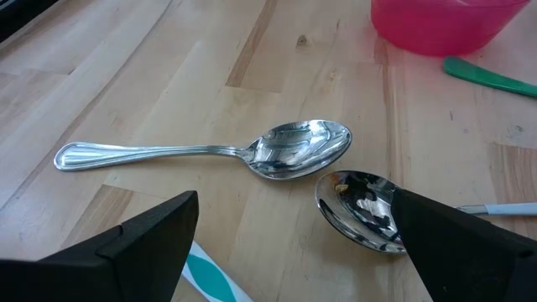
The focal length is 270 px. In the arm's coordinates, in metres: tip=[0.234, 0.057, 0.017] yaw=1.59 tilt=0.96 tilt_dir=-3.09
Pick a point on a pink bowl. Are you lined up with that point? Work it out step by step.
Pink bowl: pixel (435, 28)
Spot straight below the gripper: (293, 233)
Error right in the picture ≈ 0.109 m
Error up in the picture ≈ 0.140 m
Picture right, in the arm's axes = (cos(yaw), sin(yaw)) = (cos(1.59), sin(1.59)) = (-0.019, 1.000)
Picture up, in the arm's axes = (-sin(yaw), cos(yaw)) = (-1.000, -0.019)
Move = error right × picture right + error up × picture up = 0.109 × (-0.019, 1.000) + 0.140 × (-1.000, -0.019) = (-0.142, 0.106) m
New position = tip + move = (0.234, 0.057) + (-0.142, 0.106) = (0.092, 0.163) m
Length of the move = √((-0.142)² + 0.106²) = 0.177 m
Lined up (within 0.02 m)? 0.177 ≥ 0.02, so no
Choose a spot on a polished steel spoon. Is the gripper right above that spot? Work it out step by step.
Polished steel spoon: pixel (303, 145)
Spot straight below the gripper: (293, 233)
Error right in the picture ≈ 0.007 m
Error up in the picture ≈ 0.044 m
Picture right, in the arm's axes = (cos(yaw), sin(yaw)) = (cos(1.59), sin(1.59)) = (-0.019, 1.000)
Picture up, in the arm's axes = (-sin(yaw), cos(yaw)) = (-1.000, -0.019)
Move = error right × picture right + error up × picture up = 0.007 × (-0.019, 1.000) + 0.044 × (-1.000, -0.019) = (-0.044, 0.006) m
New position = tip + move = (0.234, 0.057) + (-0.044, 0.006) = (0.190, 0.063) m
Length of the move = √((-0.044)² + 0.006²) = 0.044 m
Lined up (within 0.02 m)? 0.044 ≥ 0.02, so no
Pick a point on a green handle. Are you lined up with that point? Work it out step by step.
Green handle: pixel (459, 68)
Spot straight below the gripper: (293, 233)
Error right in the picture ≈ 0.132 m
Error up in the picture ≈ 0.124 m
Picture right, in the arm's axes = (cos(yaw), sin(yaw)) = (cos(1.59), sin(1.59)) = (-0.019, 1.000)
Picture up, in the arm's axes = (-sin(yaw), cos(yaw)) = (-1.000, -0.019)
Move = error right × picture right + error up × picture up = 0.132 × (-0.019, 1.000) + 0.124 × (-1.000, -0.019) = (-0.127, 0.130) m
New position = tip + move = (0.234, 0.057) + (-0.127, 0.130) = (0.107, 0.187) m
Length of the move = √((-0.127)² + 0.130²) = 0.182 m
Lined up (within 0.02 m)? 0.182 ≥ 0.02, so no
